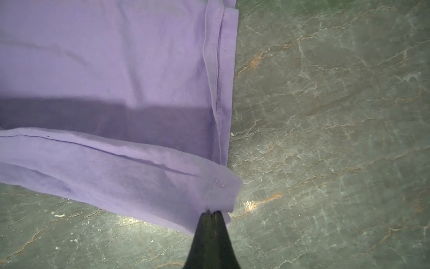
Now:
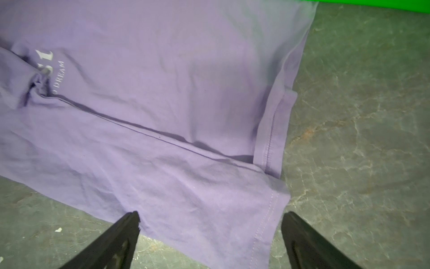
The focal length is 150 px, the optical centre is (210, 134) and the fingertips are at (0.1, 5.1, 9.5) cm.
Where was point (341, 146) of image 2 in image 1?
[287, 71]
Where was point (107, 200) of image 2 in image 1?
[43, 176]
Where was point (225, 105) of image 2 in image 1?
[165, 38]
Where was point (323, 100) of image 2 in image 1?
[267, 23]
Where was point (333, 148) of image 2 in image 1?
[280, 73]
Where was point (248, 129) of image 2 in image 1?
[193, 62]
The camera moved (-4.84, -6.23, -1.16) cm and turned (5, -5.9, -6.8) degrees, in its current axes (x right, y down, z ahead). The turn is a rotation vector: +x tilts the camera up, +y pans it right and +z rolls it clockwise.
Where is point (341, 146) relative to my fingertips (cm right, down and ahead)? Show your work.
Same point in image 1: (287, 71)
Lens distortion: small, but non-square pixels can throw off triangulation
Depth: about 20.3 cm
Right of the camera = (x - centre x) * depth / focal length = (341 - 210) * 20.3 / 150 = 17.7 cm
Down from the camera = (y - centre y) * depth / focal length = (146 - 134) * 20.3 / 150 = 1.6 cm
Offset = (right, down, depth) - fingertips = (17.7, 1.6, 20.3) - (0.1, 5.1, 9.5) = (17.6, -3.5, 10.8) cm
Between the fingers? no
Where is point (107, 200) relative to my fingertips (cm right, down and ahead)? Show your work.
Same point in image 1: (43, 176)
Lens distortion: small
Without the rotation = (43, 176) rotated by (-5, 5.9, 6.8) degrees = (67, 168)
Parallax in x = 67 - 107 = -40 px
Pixels from centre = 67 - 210 = -143 px
Depth = (focal length * move right - pixels from centre * move ahead) / parallax = (150 * (-4.84) - (-143) * (-1.16)) / (-40) = (-726 - 165.88) / (-40) = -891.88 / (-40) = 22.3 cm
Right of the camera: about -15.2 cm
Down from the camera: about 9.2 cm
Offset = (right, down, depth) - fingertips = (-15.2, 9.2, 22.3) - (0.1, 5.1, 9.5) = (-15.3, 4.1, 12.8) cm
Between the fingers? no
